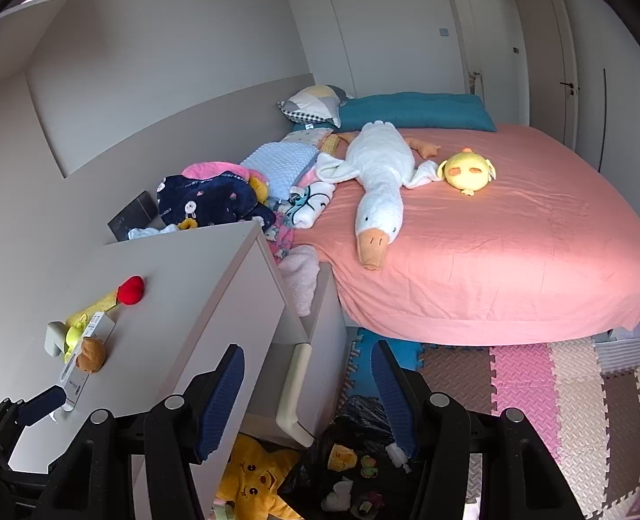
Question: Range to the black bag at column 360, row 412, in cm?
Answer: 64.0 cm.

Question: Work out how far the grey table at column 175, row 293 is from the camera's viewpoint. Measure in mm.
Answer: Its depth is about 312 mm.

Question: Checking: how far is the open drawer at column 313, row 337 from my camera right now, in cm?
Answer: About 63.0 cm from the camera.

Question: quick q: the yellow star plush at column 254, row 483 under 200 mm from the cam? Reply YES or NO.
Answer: NO

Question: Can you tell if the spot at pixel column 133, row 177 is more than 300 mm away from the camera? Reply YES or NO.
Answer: YES

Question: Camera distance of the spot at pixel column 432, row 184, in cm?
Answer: Close to 94.8 cm.

